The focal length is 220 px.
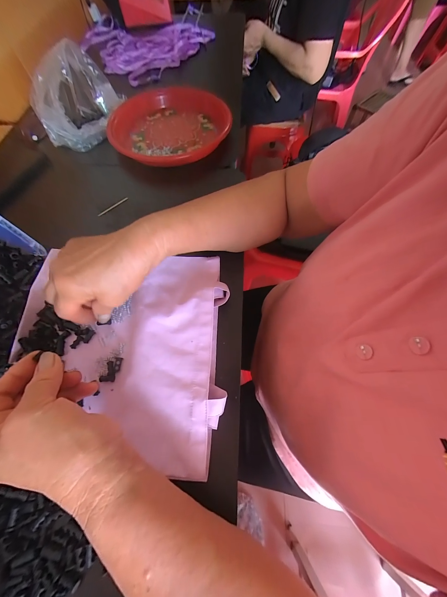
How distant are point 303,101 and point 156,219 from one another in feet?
3.311

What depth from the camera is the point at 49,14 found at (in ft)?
2.225

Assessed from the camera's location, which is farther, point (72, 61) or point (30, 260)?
point (72, 61)

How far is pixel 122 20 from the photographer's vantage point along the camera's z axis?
0.655 metres

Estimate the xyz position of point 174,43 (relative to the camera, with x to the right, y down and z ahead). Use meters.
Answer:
(-0.134, -0.688, 0.605)

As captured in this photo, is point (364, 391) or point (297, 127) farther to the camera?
point (297, 127)

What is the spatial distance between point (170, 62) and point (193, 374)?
0.766 metres

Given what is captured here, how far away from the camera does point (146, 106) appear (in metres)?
0.486

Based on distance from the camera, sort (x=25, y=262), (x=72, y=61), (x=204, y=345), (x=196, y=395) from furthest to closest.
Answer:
(x=72, y=61) > (x=25, y=262) > (x=204, y=345) > (x=196, y=395)

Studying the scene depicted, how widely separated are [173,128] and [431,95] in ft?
1.437

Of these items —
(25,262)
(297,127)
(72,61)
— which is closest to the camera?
(25,262)

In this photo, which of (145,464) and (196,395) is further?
(196,395)

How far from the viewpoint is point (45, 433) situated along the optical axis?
0.150m

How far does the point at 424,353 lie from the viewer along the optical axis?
158mm

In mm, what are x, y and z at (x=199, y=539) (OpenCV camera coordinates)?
(-18, 173, 161)

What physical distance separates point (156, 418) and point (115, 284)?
14.2cm

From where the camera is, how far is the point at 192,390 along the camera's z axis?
23.4 cm

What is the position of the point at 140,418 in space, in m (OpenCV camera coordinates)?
(-0.086, 0.125, 0.233)

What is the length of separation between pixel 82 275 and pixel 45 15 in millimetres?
1051

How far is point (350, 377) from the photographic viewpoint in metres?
0.198

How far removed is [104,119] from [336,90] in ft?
5.390

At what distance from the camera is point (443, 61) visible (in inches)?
6.60

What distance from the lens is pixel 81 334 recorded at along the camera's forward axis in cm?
28.2
